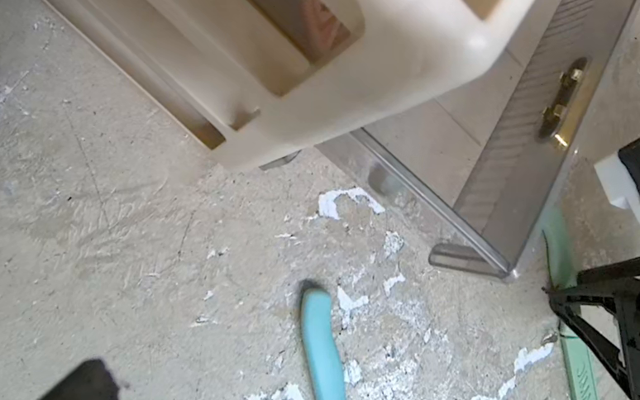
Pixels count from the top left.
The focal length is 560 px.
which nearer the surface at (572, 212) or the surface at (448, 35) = surface at (448, 35)
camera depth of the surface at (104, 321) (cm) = 31.8
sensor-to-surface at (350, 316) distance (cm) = 35.8
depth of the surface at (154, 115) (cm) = 32.5
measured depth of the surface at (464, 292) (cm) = 38.4
